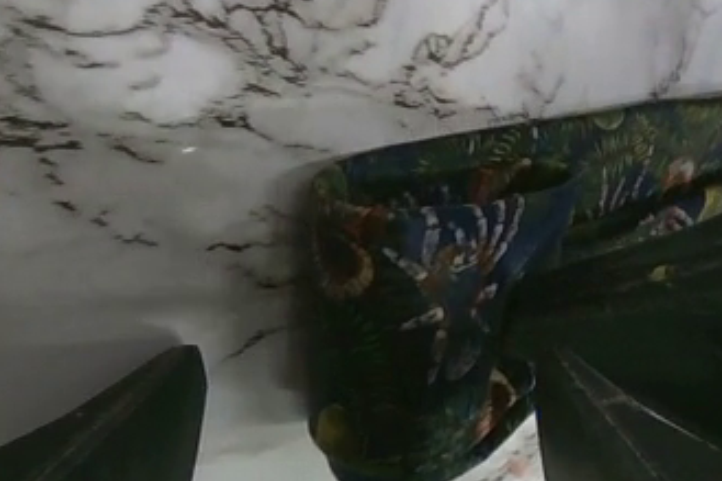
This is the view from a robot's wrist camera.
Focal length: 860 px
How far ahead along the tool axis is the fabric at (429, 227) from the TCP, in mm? 12mm ahead.
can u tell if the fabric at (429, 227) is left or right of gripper right
